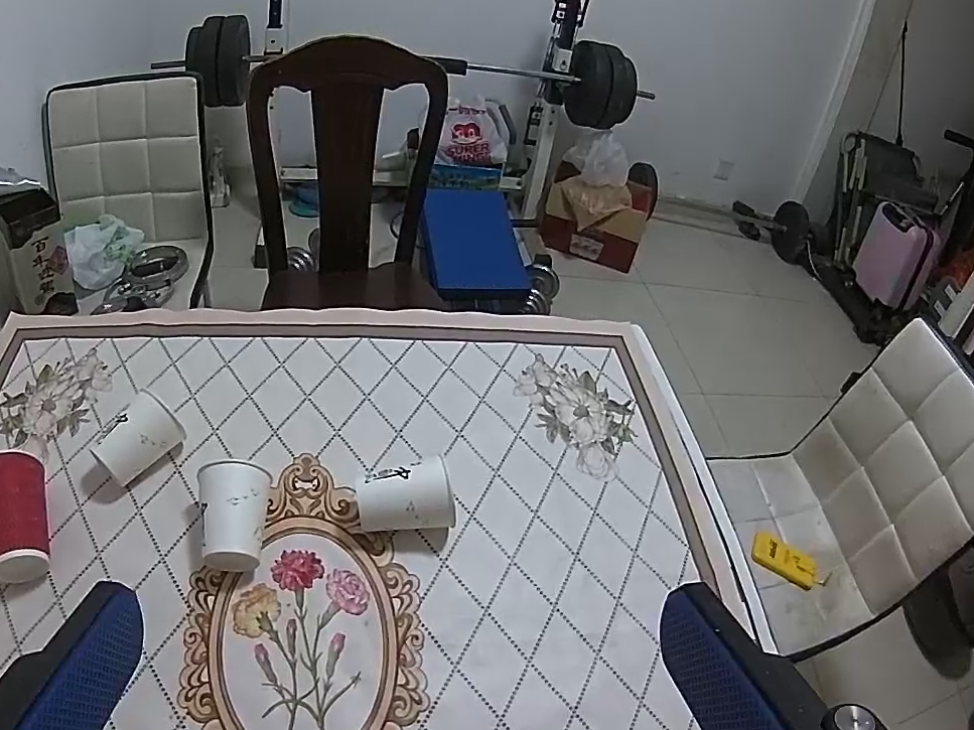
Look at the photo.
Scanning the picture left to right like English text, which would you reach first, the large white paper cup at <235, 490> or the red cup at <5, 481>? -> the red cup
Where should a text box go to avoid covering the red cup at <5, 481>, right or left? -> right
If one sentence says the large white paper cup at <235, 490> is not left of centre and another says the large white paper cup at <235, 490> is not right of centre, which sentence is correct, the first or the second? -> the second
If the camera swivels sideways, in which direction, right or left, is the small white cup at <145, 431> lost before it is ever centred? -> right
